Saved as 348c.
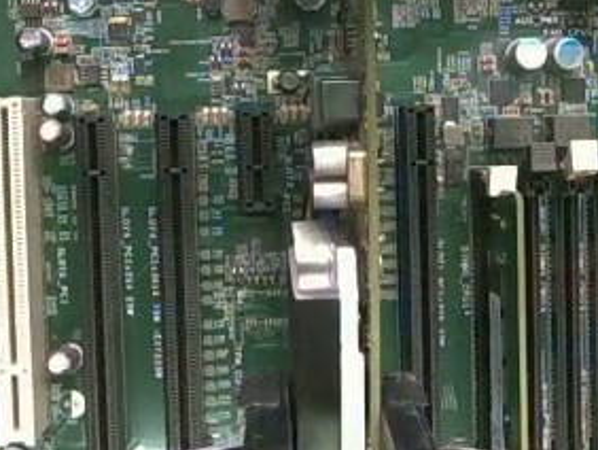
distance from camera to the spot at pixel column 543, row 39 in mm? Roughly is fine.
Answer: I'd say 218 mm.
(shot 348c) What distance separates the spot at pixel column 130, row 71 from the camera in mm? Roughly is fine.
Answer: It's about 215 mm away.
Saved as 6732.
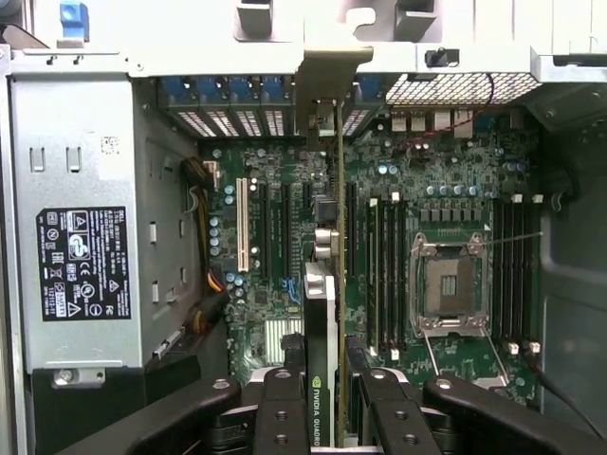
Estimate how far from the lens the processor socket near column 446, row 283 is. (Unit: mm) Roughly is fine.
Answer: Somewhere near 362 mm.
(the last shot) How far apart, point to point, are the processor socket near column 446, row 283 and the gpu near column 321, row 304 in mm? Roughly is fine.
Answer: About 269 mm.
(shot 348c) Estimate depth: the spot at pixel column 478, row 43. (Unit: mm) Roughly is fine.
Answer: 217 mm, roughly.
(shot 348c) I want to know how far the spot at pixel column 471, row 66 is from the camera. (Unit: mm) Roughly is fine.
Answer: Roughly 218 mm from the viewpoint.
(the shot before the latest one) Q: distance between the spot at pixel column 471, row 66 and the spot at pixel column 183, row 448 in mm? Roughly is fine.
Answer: Around 125 mm, point to point.
